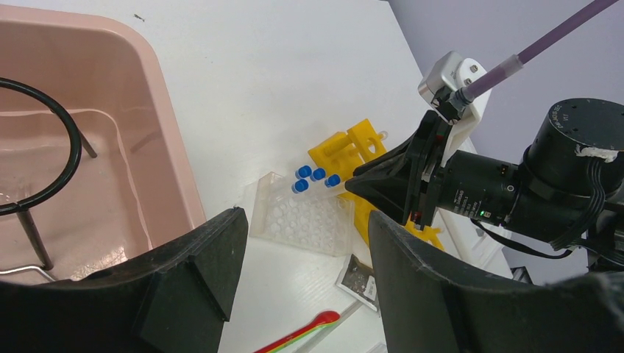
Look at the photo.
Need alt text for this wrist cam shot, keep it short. Wrist camera view of a black robot arm working at a tube rack on a white lab-style table.
how far the pink rectangular tub located at (173, 140) from pixel (232, 204)
Roughly is fine. The vector from the pink rectangular tub located at (173, 140) to pixel (232, 204) has a length of 0.18 m.
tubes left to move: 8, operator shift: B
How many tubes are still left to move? There are 8 tubes left to move.
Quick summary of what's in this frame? A black robot arm with a gripper reaches toward a clear rack of blue-capped tubes on a white table, with a pink tub on the left and a yellow rack behind.
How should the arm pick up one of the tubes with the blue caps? Grip it gently by the cap and lift straight up so it clears the rack without knocking its neighbours.
Give the depth of the pink rectangular tub located at (173, 140) relative to the camera. Roughly is fine. The camera sees the pink rectangular tub located at (173, 140) at a depth of 0.21 m.
